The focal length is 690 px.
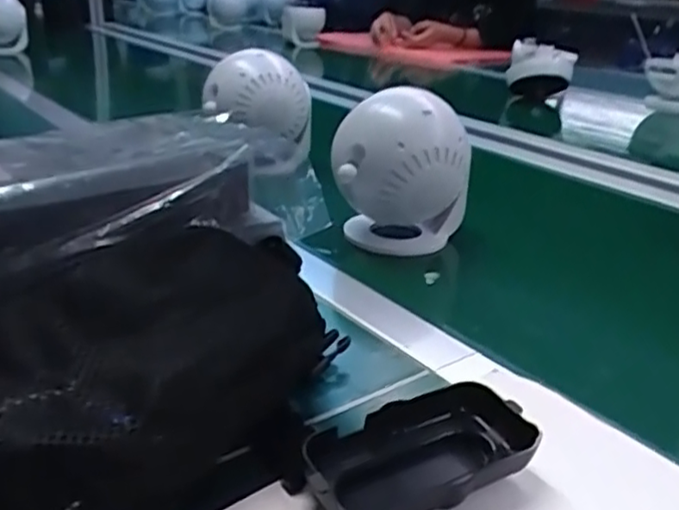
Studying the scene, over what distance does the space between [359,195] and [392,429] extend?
271 mm

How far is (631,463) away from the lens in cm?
33.3

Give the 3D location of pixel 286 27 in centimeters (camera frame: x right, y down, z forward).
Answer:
(-13.4, -57.7, 173.9)

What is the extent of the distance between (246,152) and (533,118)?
87.6 cm

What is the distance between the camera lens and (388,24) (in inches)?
64.25

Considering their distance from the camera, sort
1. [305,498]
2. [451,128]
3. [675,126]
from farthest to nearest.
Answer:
[675,126] → [451,128] → [305,498]

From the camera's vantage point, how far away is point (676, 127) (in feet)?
3.924

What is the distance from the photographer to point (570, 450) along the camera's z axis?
340 millimetres

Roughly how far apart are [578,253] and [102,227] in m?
0.524

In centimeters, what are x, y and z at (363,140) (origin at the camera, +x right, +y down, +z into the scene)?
(1.8, -8.9, 53.3)

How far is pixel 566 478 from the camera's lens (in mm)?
327

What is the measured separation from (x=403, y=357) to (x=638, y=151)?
0.956 meters

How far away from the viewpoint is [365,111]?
54.9cm

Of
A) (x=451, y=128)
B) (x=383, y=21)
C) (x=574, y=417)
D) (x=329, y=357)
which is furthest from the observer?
(x=383, y=21)

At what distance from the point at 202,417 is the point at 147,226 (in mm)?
138

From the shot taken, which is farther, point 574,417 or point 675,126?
point 675,126

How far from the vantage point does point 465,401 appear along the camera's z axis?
33.9 centimetres

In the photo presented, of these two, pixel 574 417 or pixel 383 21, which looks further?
pixel 383 21

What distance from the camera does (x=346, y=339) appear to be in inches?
16.47

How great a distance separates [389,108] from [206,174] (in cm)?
17.0

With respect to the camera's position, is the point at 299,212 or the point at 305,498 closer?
the point at 305,498

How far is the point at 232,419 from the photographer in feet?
1.103

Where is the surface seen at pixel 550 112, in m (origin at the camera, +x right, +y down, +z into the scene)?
(0.373, -0.253, 1.219)
